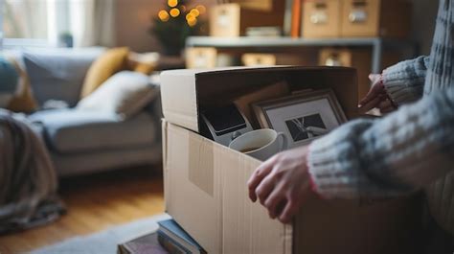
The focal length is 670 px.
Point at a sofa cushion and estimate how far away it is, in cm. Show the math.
Pixel: (94, 130)
Opposite edges: (30, 118), (155, 134)
Span in pixels = sqrt((155 - 30)^2 + (134 - 118)^2) = 126 px
Real span ≈ 59.4 cm
Distance from the camera = focal length * real span / span in pixels = 670 * 59.4 / 126 = 315.9 cm
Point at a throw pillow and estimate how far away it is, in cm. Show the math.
Pixel: (121, 95)
Opposite edges: (77, 106), (152, 86)
Span in pixels = sqrt((152 - 77)^2 + (106 - 86)^2) = 78 px
Real span ≈ 38.4 cm
Distance from the camera = focal length * real span / span in pixels = 670 * 38.4 / 78 = 329.8 cm
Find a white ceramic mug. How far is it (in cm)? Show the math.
Pixel: (260, 143)
Opposite edges: (229, 145), (287, 142)
Span in pixels = sqrt((287 - 229)^2 + (145 - 142)^2) = 58 px
Real span ≈ 12.6 cm
Distance from the camera = focal length * real span / span in pixels = 670 * 12.6 / 58 = 145.6 cm
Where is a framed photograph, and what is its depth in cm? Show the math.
Pixel: (301, 115)
Opposite edges: (256, 117), (343, 113)
Span in pixels = sqrt((343 - 256)^2 + (117 - 113)^2) = 87 px
Real span ≈ 20.5 cm
Distance from the camera = focal length * real span / span in pixels = 670 * 20.5 / 87 = 157.9 cm
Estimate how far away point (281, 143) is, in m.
1.406
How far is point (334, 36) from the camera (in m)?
3.204
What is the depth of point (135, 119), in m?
3.295
